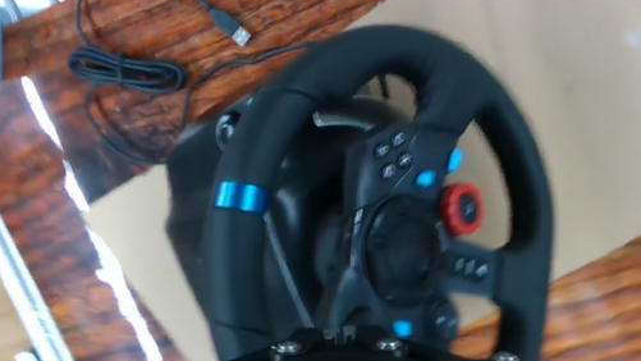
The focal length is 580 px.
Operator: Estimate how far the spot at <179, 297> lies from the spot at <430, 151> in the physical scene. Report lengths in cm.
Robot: 33.0 centimetres.
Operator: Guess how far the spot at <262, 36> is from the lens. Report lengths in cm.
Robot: 51.2 centimetres.
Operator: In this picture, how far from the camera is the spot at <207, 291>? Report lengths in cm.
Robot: 28.0 centimetres.
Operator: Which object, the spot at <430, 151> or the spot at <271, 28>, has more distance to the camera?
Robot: The spot at <271, 28>.
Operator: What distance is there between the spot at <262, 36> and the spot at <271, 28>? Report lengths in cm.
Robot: 1.0 centimetres.
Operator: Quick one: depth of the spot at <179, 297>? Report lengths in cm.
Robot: 58.7 centimetres.
